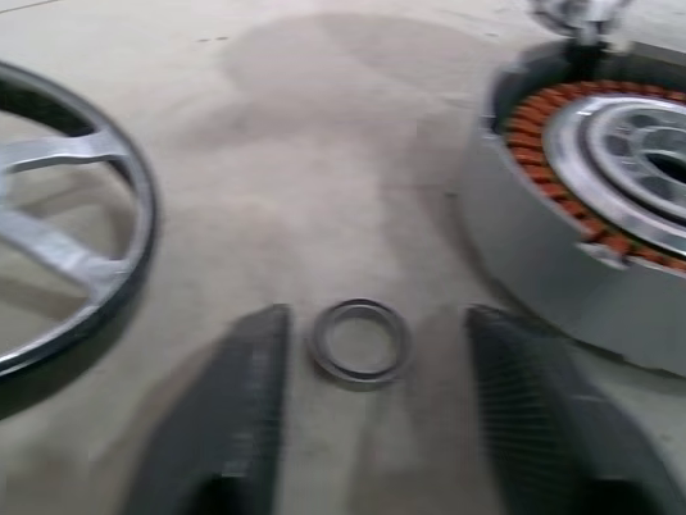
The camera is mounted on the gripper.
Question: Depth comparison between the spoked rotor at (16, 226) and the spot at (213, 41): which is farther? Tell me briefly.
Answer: The spot at (213, 41), it's more distant.

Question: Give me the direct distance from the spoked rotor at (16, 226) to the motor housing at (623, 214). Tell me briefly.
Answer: approx 11.6 cm

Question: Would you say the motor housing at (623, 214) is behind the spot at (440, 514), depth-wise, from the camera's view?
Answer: yep

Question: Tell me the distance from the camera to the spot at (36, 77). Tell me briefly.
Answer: Around 11.3 cm.

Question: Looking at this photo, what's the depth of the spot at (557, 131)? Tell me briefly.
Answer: Maybe 11.8 cm.

